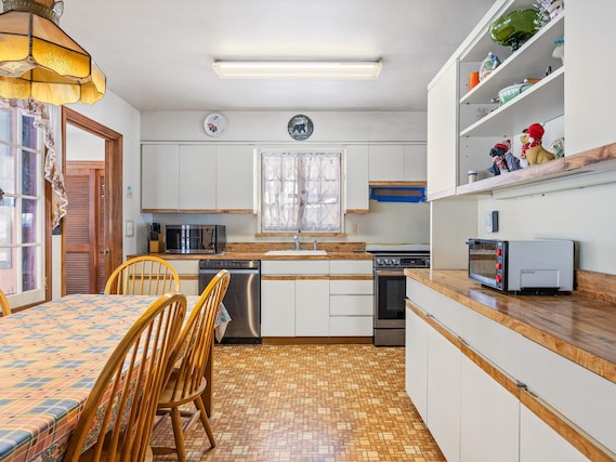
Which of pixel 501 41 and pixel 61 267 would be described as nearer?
pixel 501 41

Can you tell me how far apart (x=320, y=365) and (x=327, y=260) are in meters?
0.99

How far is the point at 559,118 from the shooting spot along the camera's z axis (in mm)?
1853

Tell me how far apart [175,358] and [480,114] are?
1.98 m

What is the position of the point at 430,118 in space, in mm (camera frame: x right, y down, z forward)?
(826, -759, 2726)

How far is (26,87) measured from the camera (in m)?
1.68

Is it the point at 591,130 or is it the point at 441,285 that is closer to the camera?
the point at 591,130

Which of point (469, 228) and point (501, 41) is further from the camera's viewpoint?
point (469, 228)

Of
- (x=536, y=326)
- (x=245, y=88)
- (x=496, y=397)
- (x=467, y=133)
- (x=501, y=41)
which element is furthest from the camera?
(x=245, y=88)

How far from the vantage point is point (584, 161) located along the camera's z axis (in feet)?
3.95

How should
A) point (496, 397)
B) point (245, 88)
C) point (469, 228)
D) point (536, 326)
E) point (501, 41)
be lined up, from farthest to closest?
1. point (245, 88)
2. point (469, 228)
3. point (501, 41)
4. point (496, 397)
5. point (536, 326)

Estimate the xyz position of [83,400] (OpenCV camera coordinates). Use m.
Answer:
(-0.54, 0.41, 0.99)

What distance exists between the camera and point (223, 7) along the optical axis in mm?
2250

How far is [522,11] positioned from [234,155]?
3.06m

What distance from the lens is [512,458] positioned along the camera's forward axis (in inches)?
47.7

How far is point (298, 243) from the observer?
4.33 meters

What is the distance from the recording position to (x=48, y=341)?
146 cm

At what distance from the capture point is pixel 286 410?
251 cm

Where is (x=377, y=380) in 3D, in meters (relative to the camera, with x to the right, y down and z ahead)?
(0.51, 1.11, 2.99)

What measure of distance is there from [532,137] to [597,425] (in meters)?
1.23

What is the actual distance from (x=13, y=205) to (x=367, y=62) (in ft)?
8.29

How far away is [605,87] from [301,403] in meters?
2.29

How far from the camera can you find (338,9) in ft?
7.42
